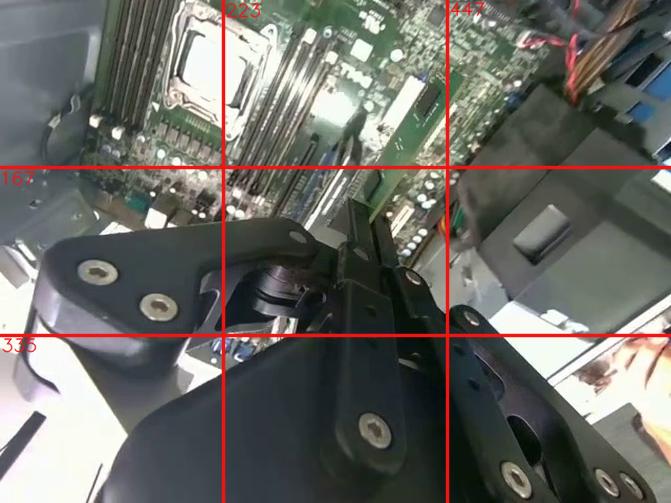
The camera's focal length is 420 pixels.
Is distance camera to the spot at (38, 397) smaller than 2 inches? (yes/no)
No

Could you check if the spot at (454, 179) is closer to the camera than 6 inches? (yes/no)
No

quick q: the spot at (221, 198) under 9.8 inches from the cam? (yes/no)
No

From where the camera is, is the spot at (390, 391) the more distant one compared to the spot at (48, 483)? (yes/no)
No

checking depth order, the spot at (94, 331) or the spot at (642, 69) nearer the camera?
The spot at (94, 331)

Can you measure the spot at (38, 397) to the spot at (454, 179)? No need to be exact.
13 inches

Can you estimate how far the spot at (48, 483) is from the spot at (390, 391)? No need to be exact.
78 inches

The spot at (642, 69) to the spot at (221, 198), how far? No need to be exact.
13 inches

